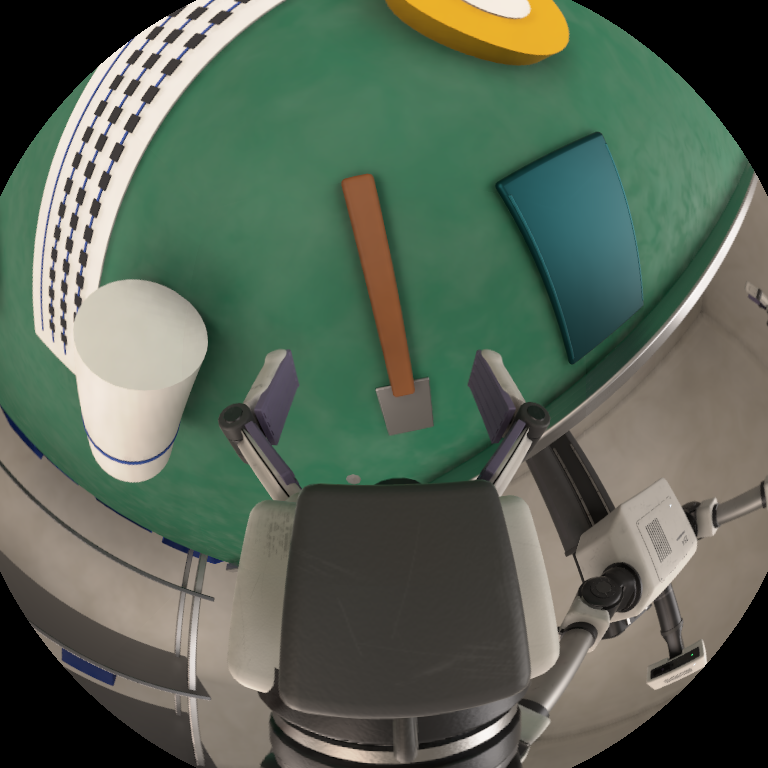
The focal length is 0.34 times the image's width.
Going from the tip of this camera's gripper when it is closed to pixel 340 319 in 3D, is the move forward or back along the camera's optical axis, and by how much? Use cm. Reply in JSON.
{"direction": "forward", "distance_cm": 3.1}

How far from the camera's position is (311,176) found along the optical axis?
10.8cm

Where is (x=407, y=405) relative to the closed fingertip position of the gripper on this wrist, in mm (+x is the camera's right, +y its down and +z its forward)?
(20, 28, 81)

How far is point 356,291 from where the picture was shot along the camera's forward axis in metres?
0.156

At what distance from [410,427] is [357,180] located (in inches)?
7.88

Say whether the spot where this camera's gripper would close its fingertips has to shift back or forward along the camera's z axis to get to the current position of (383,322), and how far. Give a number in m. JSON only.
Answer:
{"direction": "forward", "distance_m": 0.027}

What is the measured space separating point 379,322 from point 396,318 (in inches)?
0.44

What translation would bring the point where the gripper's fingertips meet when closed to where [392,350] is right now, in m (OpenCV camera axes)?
(0.006, -0.014, 0.040)

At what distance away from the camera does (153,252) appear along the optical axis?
112mm

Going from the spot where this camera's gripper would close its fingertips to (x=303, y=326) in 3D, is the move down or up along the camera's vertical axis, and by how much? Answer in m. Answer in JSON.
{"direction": "up", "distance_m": 0.030}

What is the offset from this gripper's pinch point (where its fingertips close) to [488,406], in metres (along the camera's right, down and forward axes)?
(0.050, 0.020, -0.021)

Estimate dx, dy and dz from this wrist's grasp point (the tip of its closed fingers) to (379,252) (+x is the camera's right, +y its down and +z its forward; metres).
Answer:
(-0.003, -0.066, -0.002)

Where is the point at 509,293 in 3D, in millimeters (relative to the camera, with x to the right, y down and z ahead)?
(91, -65, 163)

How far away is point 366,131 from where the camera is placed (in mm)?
93

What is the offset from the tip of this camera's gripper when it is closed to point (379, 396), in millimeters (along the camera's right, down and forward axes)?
(-4, 20, 72)

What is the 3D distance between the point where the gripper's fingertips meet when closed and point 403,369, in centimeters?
5.3

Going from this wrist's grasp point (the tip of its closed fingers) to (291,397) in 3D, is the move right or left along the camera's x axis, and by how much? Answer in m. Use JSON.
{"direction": "left", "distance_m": 0.048}

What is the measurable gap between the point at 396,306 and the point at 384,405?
8.9cm

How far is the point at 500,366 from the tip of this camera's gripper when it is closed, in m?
0.060

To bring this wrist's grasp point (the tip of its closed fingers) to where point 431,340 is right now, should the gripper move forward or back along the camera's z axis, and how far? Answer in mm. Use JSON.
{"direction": "forward", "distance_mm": 47}
